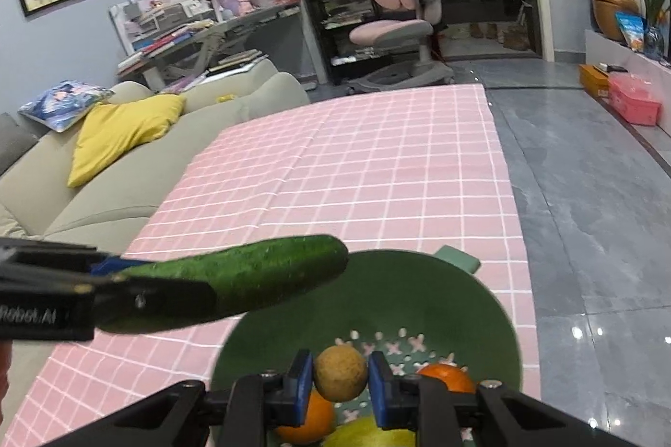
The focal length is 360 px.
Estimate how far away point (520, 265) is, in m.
0.325
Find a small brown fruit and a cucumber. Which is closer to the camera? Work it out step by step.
Small brown fruit: pixel (340, 366), depth ≈ 13.4 cm
Cucumber: pixel (249, 277), depth ≈ 17.8 cm
Comparison: 13.4 < 17.8
Answer: small brown fruit
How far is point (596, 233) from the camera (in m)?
0.833
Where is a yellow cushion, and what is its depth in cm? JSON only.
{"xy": [113, 130], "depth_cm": 105.6}
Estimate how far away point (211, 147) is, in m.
0.831
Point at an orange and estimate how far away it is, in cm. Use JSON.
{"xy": [318, 424], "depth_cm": 23.7}
